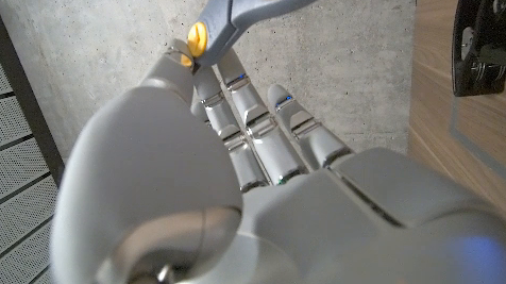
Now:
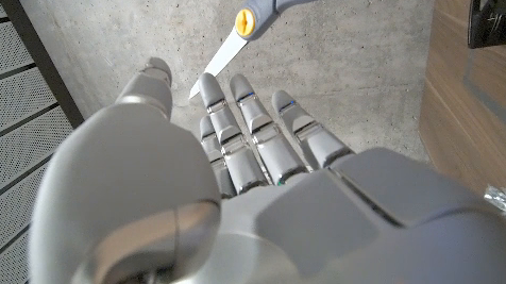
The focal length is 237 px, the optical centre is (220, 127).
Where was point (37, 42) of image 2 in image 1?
[19, 71]
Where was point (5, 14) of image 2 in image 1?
out of view
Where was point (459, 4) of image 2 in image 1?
[438, 56]
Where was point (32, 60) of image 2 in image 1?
[11, 88]
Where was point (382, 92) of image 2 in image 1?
[368, 138]
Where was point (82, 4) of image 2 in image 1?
[70, 37]
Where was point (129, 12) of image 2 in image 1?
[116, 47]
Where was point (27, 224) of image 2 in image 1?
out of view
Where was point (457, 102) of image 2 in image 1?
[445, 152]
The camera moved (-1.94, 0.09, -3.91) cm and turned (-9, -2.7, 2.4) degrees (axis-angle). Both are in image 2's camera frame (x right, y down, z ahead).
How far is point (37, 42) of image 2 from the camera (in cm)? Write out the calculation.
In image 1: (19, 71)
Lens distortion: small, but non-square pixels can throw off triangulation
Estimated depth ≈ 116.8 cm
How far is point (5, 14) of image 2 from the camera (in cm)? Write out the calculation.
In image 1: out of view, so can't triangulate
Estimated depth ≈ 107.4 cm
